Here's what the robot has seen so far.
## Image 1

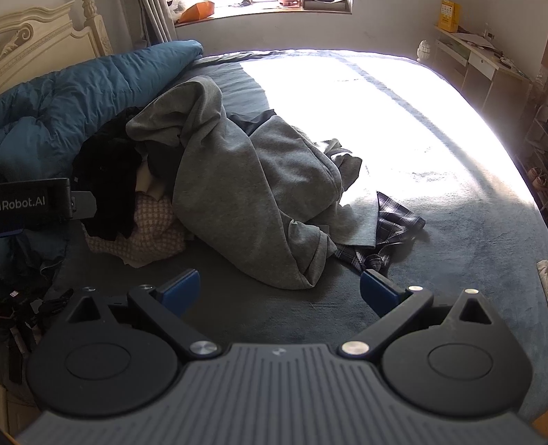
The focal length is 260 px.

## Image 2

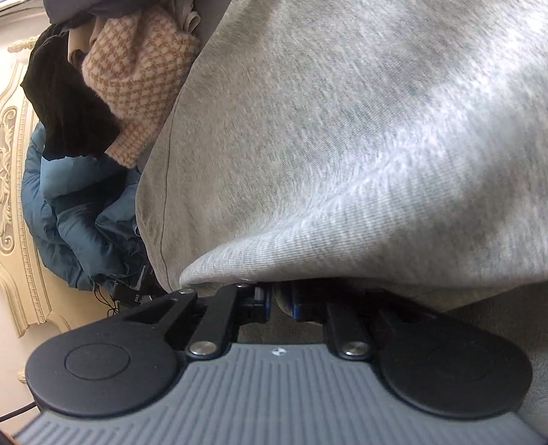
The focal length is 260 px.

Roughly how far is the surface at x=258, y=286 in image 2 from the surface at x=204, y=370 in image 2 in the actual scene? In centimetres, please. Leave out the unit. 5.2
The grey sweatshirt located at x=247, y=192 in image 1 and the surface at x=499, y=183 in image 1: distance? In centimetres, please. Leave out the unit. 77.4
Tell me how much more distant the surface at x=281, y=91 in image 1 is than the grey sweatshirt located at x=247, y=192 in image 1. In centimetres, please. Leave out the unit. 39.0
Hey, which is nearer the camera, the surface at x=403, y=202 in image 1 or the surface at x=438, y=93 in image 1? surface at x=403, y=202 in image 1
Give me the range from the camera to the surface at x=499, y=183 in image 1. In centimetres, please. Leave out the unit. 58.3
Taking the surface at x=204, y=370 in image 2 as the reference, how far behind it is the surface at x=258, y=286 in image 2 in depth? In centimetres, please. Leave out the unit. 5.1
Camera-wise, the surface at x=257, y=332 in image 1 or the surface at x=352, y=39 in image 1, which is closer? surface at x=257, y=332 in image 1
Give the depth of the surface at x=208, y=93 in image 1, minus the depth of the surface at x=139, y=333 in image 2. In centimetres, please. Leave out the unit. 40.3
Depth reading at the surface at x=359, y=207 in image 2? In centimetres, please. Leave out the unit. 7.2
